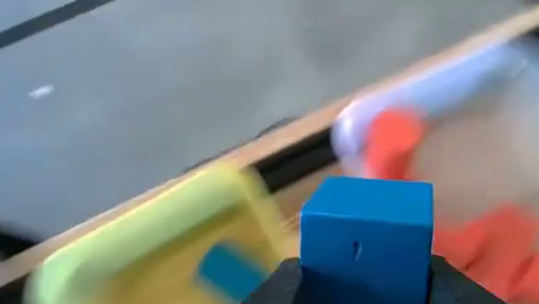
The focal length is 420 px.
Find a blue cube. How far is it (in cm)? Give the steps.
Pixel: (365, 215)
Edge pixels: (301, 248), (428, 257)
Size in pixels = √((428 - 301)² + (257 - 248)²) = 127 px
Physical size ≈ 2.8 cm
Depth = focal length × physical size / size in pixels = 420 × 2.8 / 127 = 9.3 cm
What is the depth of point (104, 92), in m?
1.326
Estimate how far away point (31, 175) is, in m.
1.245
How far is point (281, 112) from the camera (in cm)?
125.5
